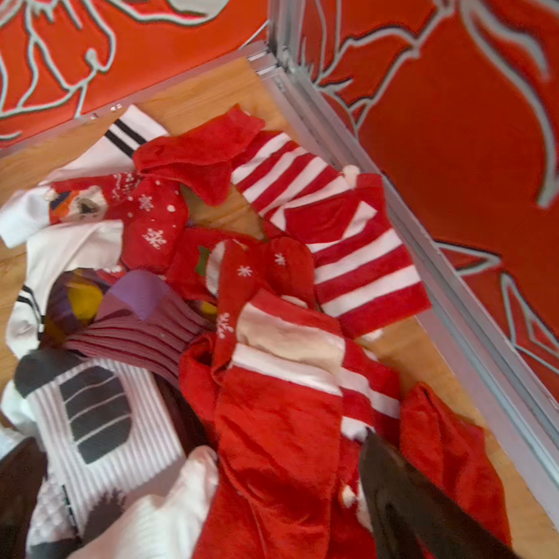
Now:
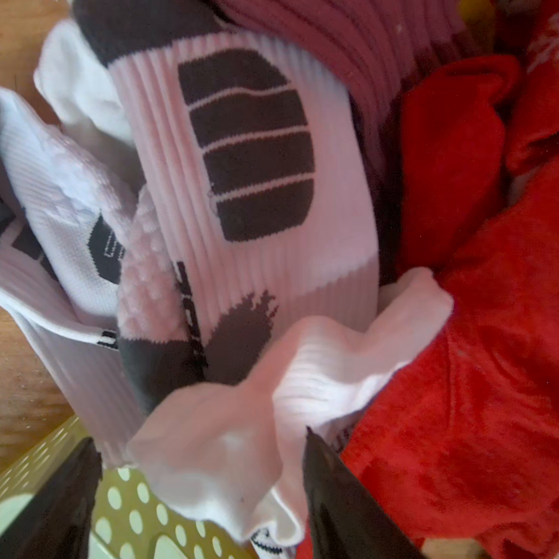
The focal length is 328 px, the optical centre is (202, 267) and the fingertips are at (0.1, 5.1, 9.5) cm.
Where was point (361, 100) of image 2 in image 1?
[157, 370]
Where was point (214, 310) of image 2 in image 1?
[84, 510]
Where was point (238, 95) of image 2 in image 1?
[88, 389]
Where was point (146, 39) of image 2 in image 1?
[42, 381]
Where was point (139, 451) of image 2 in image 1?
out of view
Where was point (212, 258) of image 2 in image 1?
[79, 477]
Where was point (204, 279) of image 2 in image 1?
[76, 491]
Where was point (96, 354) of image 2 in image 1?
out of view
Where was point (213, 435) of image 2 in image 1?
out of view
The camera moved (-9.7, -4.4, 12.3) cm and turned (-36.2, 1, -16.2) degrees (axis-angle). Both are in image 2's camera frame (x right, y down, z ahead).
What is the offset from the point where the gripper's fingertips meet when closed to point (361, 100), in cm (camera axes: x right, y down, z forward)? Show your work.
In image 1: (157, 370)
Lens distortion: small
With the camera's turn undone = (157, 370) rotated by (36.2, -1, 16.2) degrees = (153, 140)
Disparity in x = 153 − 361 = -208 px
Pixels from centre = 153 − 202 = -49 px
Depth = (focal length × move right − pixels from centre × move ahead) ÷ disparity = (328 × (-9.7) − (-49) × 12.3) ÷ (-208) = (-3181.6 − (-602.7)) ÷ (-208) = -2578.9 ÷ (-208) = 12.4 cm
Right of the camera ≈ 6.0 cm
Down from the camera ≈ -5.9 cm
Offset = (right, down, depth) − fingertips = (6.0, -5.9, 12.4) − (0.1, 5.1, 9.5) = (5.9, -11.0, 2.9) cm
Would closing now pinch that exact spot? no
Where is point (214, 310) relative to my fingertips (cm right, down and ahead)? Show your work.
In image 1: (84, 510)
Lens distortion: small
With the camera's turn undone = (84, 510) rotated by (36.2, -1, 16.2) degrees = (73, 238)
Disparity in x = 73 − 214 = -141 px
Pixels from centre = 73 − 202 = -129 px
Depth = (focal length × move right − pixels from centre × move ahead) ÷ disparity = (328 × (-9.7) − (-129) × 12.3) ÷ (-141) = (-3181.6 − (-1586.7)) ÷ (-141) = -1594.9 ÷ (-141) = 11.3 cm
Right of the camera = (x − centre x) × depth ÷ focal length = (214 − 202) × 11.3 ÷ 328 = 0.4 cm
Down from the camera = (y − centre y) × depth ÷ focal length = (310 − 267) × 11.3 ÷ 328 = 1.5 cm
Offset = (right, down, depth) − fingertips = (0.4, 1.5, 11.3) − (0.1, 5.1, 9.5) = (0.3, -3.6, 1.8) cm
Would closing now pinch that exact spot? no
